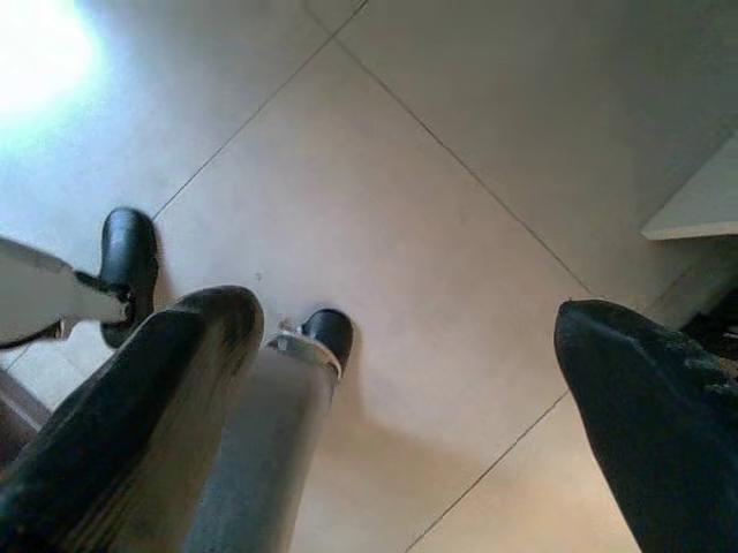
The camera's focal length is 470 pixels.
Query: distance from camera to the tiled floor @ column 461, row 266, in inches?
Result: 24.6 in
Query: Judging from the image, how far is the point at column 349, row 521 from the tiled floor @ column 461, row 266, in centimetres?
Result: 38.5 cm
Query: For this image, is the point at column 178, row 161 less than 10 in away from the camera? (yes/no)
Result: no
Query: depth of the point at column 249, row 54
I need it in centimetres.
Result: 60.7 cm
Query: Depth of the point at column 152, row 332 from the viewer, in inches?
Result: 2.8 in
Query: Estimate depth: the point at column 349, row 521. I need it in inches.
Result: 25.5 in
